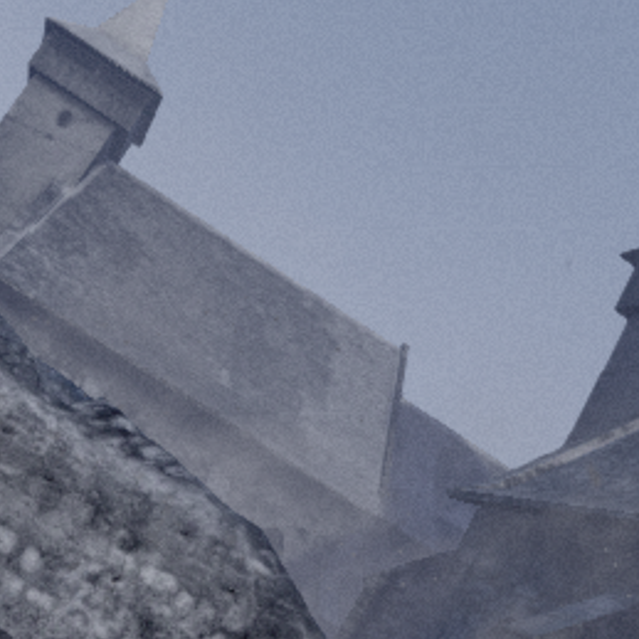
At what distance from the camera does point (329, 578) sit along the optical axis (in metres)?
22.7

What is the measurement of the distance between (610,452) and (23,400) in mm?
14031

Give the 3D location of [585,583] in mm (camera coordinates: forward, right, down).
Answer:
(12110, 3707, 3829)

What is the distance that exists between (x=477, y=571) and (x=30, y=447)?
12.5 meters

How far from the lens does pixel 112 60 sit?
24.9 m

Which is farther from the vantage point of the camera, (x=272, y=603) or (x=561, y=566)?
(x=561, y=566)

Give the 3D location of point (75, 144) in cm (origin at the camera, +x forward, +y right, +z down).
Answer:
(2451, -789, -559)

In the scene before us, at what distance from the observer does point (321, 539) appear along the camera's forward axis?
2280 centimetres

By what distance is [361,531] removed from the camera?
76.3 feet

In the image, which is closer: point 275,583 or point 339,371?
point 275,583

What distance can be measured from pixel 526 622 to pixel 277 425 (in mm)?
12990

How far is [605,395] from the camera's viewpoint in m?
19.3

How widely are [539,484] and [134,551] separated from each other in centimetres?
1283

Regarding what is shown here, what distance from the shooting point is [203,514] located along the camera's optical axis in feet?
11.4

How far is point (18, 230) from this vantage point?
21.6m

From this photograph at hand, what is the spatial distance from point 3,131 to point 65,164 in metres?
2.15

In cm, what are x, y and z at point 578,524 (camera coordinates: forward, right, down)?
(1306, 388, 321)

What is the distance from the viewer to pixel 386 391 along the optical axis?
89.4 feet

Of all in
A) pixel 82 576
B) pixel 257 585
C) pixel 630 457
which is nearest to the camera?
pixel 82 576

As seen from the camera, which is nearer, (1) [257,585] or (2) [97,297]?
(1) [257,585]

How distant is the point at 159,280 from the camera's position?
2416 centimetres

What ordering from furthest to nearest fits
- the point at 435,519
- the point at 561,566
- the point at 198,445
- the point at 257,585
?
the point at 435,519
the point at 198,445
the point at 561,566
the point at 257,585

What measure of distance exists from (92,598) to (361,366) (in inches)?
956
